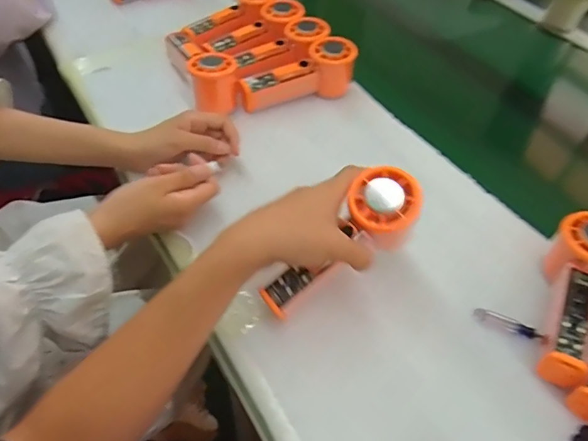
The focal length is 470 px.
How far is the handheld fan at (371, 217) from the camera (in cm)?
38.5
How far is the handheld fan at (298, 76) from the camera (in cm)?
59.5
